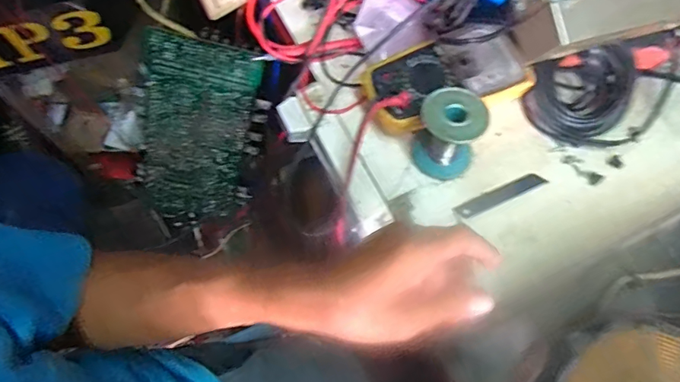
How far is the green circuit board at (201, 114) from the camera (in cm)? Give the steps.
Edge pixels: (204, 41), (184, 226)
Actual size ≈ 30.2 cm
Apparent size = √((204 − 184)² + (226 − 41)²) = 186 px
Focal length ≈ 470 px
Distance from the camera = focal length × actual size ÷ apparent size = 470 × 30.2 ÷ 186 = 76.3 cm
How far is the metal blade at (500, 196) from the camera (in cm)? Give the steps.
Edge pixels: (457, 215), (540, 176)
Actual size ≈ 9.2 cm
Apparent size = √((540 − 457)² + (215 − 176)²) = 92 px
Distance from the camera = focal length × actual size ÷ apparent size = 470 × 9.2 ÷ 92 = 47.0 cm
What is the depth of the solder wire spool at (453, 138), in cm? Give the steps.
Edge pixels: (466, 89), (425, 175)
Actual size ≈ 9.2 cm
Apparent size = √((466 − 425)² + (175 − 89)²) = 95 px
Distance from the camera = focal length × actual size ÷ apparent size = 470 × 9.2 ÷ 95 = 45.5 cm
